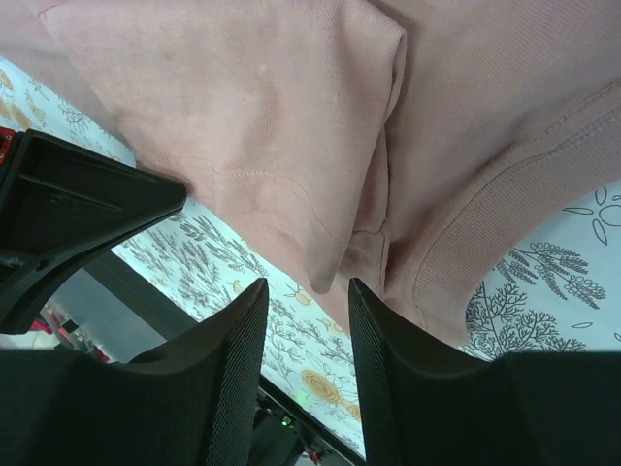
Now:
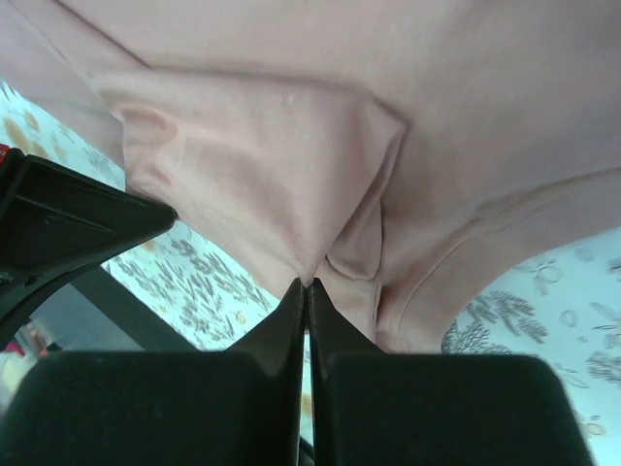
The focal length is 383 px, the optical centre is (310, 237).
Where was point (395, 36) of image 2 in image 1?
out of view
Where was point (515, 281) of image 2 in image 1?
[565, 227]
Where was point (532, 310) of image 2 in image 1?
[585, 266]
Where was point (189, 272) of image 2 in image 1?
[181, 240]
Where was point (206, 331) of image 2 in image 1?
[205, 304]
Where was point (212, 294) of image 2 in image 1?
[206, 263]
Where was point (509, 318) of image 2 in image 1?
[554, 278]
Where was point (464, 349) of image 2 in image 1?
[493, 317]
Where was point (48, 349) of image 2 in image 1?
[64, 326]
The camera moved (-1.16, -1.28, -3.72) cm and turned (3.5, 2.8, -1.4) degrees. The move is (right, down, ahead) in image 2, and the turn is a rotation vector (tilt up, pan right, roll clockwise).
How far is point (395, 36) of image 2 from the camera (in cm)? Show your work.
Match in image 1: out of view, so can't triangulate
Depth ≈ 14.8 cm
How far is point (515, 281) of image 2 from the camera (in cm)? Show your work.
Match in image 1: (565, 227)
Lens distortion: small
Without the rotation = (565, 227) rotated by (-3.5, -2.8, 1.4) degrees = (539, 256)
Shift in y = 256 − 281 = -25 px
Pixels from centre = 256 − 237 = 19 px
Depth = (focal length × move down − pixels from centre × move ahead) ÷ shift = (383 × (-1.28) − 19 × (-3.72)) ÷ (-25) = (-490.24 − (-70.68)) ÷ (-25) = -419.56 ÷ (-25) = 16.8 cm
